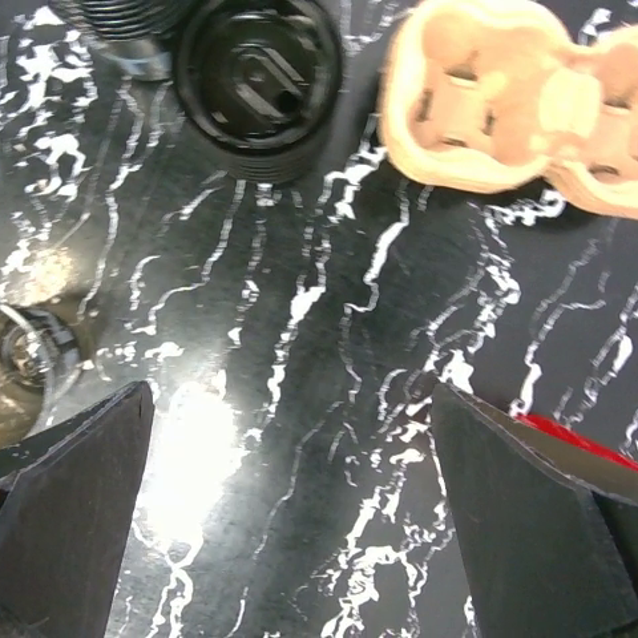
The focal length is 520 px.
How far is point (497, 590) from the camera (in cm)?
10.0
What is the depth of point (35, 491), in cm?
8.2
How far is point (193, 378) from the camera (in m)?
0.364
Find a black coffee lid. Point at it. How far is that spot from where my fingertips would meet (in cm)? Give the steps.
Where the fingertips would meet: pixel (290, 392), depth ≈ 14.9 cm
Black coffee lid: pixel (257, 69), depth ≈ 27.9 cm
Forward = object depth - fingertip depth = 27.9 - 14.9 = 13.0 cm
Right of the fingertips ≈ -1.9 cm
Down from the fingertips ≈ -15.6 cm
Straight-line distance = √(forward² + right² + down²) = √(13.0² + (-1.9)² + (-15.6)²) = 20.4 cm
